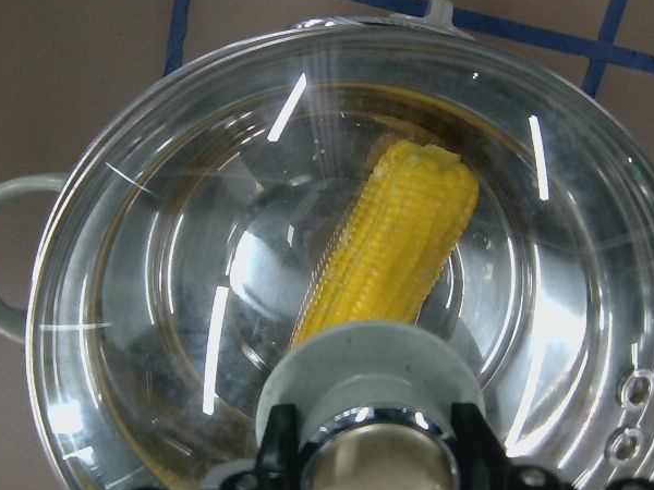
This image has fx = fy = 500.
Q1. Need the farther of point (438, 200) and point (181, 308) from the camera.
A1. Point (181, 308)

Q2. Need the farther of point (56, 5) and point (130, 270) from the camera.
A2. Point (56, 5)

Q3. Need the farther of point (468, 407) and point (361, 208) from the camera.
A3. Point (361, 208)

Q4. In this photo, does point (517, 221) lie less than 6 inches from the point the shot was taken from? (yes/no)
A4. No

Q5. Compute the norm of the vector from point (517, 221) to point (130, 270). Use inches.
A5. Approximately 7.2 inches

